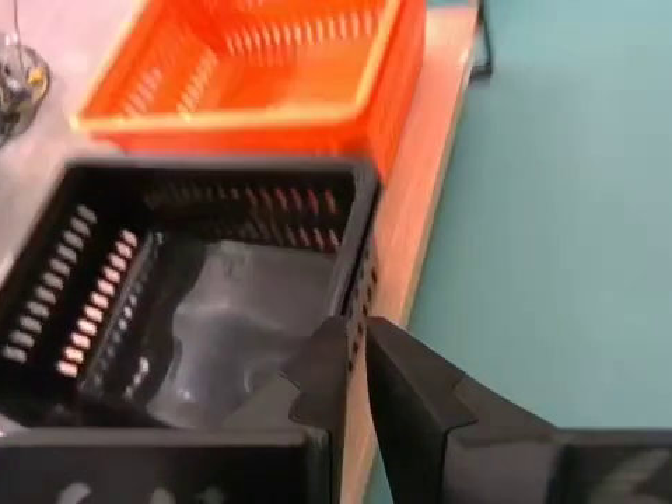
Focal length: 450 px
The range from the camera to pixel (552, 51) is 25.9 centimetres.
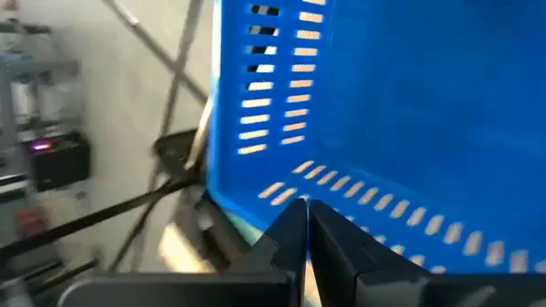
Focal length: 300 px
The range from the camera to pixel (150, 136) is 205.0 centimetres.
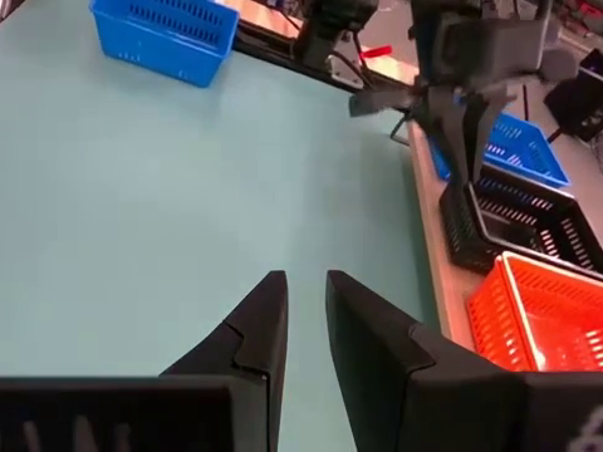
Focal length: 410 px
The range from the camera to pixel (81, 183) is 34.6 centimetres.
